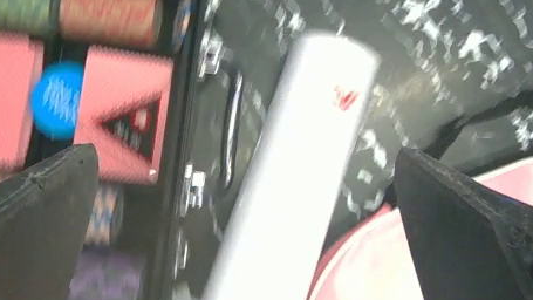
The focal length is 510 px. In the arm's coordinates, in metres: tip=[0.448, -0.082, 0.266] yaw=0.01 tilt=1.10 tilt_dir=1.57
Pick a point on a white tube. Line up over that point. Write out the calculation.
White tube: at (291, 190)
Going straight down, the gripper lands at: (241, 187)
Error right in the image ≈ 0.032 m
Error up in the image ≈ -0.003 m
Image right, in the arm's axes = (cos(yaw), sin(yaw)) = (cos(0.01), sin(0.01)) = (1.000, 0.010)
Image up, in the arm's axes = (-sin(yaw), cos(yaw)) = (-0.010, 1.000)
Move = error right · image right + error up · image up = 0.032 · (1.000, 0.010) + (-0.003) · (-0.010, 1.000) = (0.032, -0.003) m
New position = tip + move = (0.448, -0.082) + (0.032, -0.003) = (0.480, -0.085) m
Distance to move = √(0.032² + (-0.003)²) = 0.032 m
Lined up before moving (within 0.02 m)? 0.032 ≥ 0.02, so no
